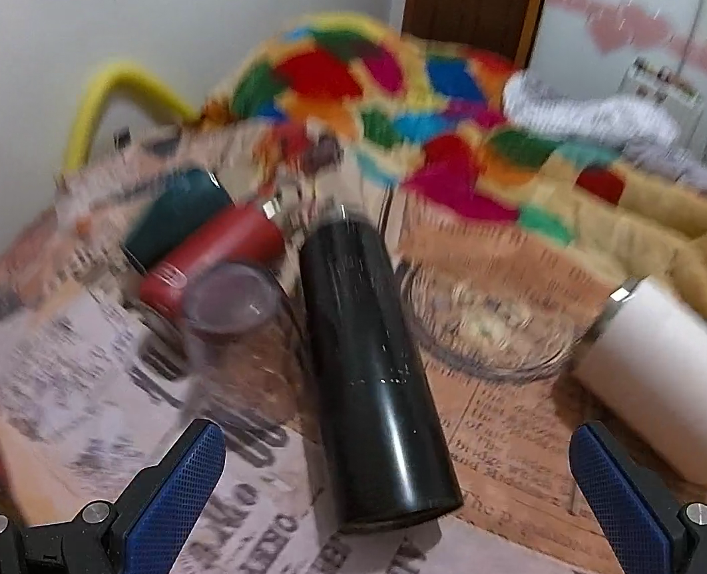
[request] Which of point (70, 168) or point (453, 402) is the shorter distance from the camera?
[reply] Point (453, 402).
[request] How far does point (124, 287) lie from the point of view of this shot (inches)?
[reply] 12.4 in.
[request] Does point (496, 64) lie beyond 60 in of the camera? Write 1 for yes and 0 for no.
[reply] 0
[request] Measure how far point (469, 64) and point (307, 374) are from each other. In inches, please.
[reply] 35.6 in.
[request] How much farther than point (307, 374) is point (469, 64) from the camera (inches)?
[reply] 24.1 in.
[request] How far does point (394, 240) lie from the point of view of this shot (inches)?
[reply] 19.2 in.
[request] distance point (496, 64) and point (394, 240)
In inches, please.
[reply] 28.3 in.
